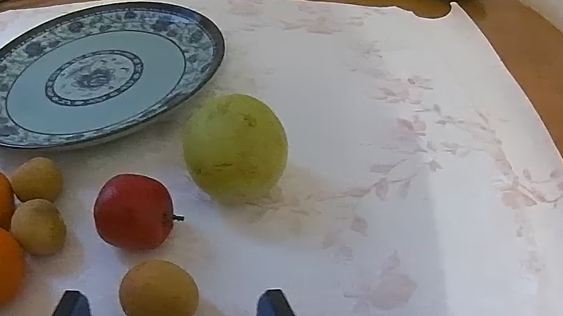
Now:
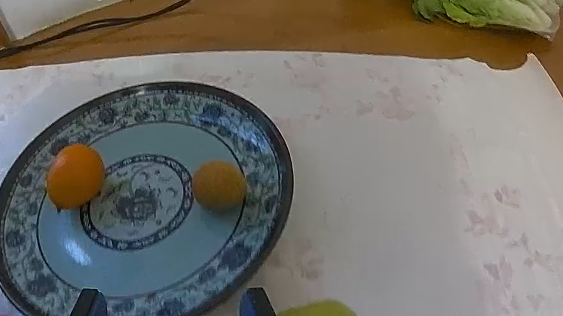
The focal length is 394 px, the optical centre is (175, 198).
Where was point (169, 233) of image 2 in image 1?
[119, 93]
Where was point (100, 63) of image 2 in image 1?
[72, 4]
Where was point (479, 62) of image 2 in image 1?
[405, 10]
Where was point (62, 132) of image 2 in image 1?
[36, 37]
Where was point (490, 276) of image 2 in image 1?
[403, 127]
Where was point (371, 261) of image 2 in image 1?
[291, 111]
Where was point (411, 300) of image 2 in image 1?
[328, 136]
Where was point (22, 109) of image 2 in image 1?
[0, 35]
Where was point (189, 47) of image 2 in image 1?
out of view
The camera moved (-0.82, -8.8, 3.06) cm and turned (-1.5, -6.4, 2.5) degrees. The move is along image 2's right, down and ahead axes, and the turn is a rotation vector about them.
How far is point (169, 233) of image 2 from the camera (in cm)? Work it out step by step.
Same point in image 1: (119, 93)
Lens distortion: small
Without the rotation = (119, 93) rotated by (1.5, 6.4, -2.5) degrees = (158, 85)
Parallax in y = 85 − 233 = -148 px
Pixels from centre = 85 − 198 = -113 px
Depth = (focal length × move down − pixels from centre × move ahead) / parallax = (394 × (-8.8) − (-113) × 3.06) / (-148) = (-3467.2 − (-345.78)) / (-148) = -3121.42 / (-148) = 21.1 cm
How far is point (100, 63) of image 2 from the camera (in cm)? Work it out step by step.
Same point in image 1: (72, 4)
Lens distortion: too large to triangulate
Depth by eye ≈ 35.6 cm
